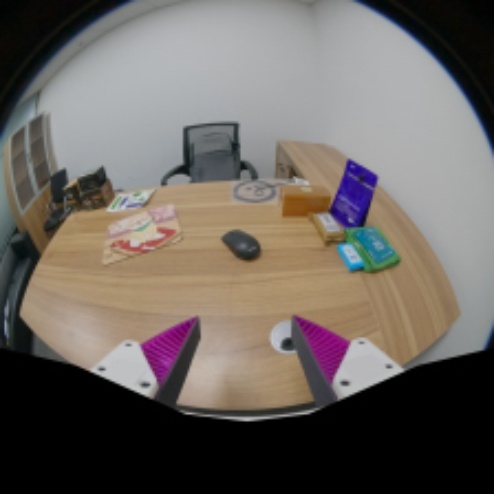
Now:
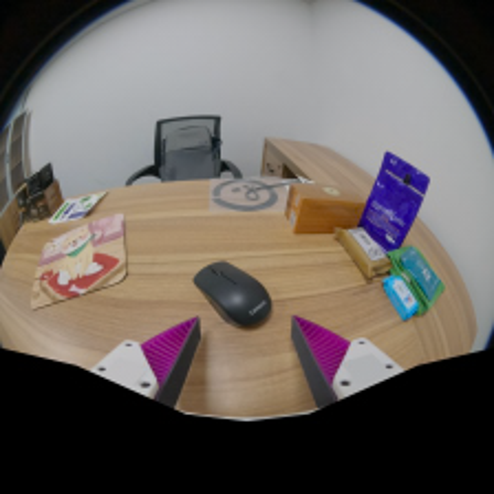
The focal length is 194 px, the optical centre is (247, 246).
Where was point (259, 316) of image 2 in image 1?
[253, 252]
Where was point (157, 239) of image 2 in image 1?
[199, 219]
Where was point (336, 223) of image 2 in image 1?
[309, 209]
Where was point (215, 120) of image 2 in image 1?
[234, 126]
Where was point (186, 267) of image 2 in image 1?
[217, 233]
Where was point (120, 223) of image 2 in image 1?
[172, 210]
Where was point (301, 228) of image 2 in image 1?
[285, 212]
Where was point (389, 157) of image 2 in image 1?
[350, 163]
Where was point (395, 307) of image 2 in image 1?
[343, 261]
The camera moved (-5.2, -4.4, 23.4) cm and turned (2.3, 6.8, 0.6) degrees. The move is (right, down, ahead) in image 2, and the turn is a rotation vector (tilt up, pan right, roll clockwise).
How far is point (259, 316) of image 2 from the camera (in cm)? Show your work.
In image 1: (253, 252)
Lens distortion: small
With the camera's turn undone = (253, 252) rotated by (-2.3, -6.8, -0.6) degrees = (230, 260)
Disparity in y = 260 − 316 = -56 px
Pixels from centre = 260 − 246 = 14 px
Depth = (focal length × move down − pixels from centre × move ahead) / disparity = (194 × (-4.4) − 14 × 23.4) / (-56) = (-853.6 − 327.6) / (-56) = -1181.2 / (-56) = 21.1 cm
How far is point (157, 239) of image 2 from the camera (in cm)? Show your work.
In image 1: (199, 219)
Lens distortion: too large to triangulate
Depth ≈ 31.6 cm
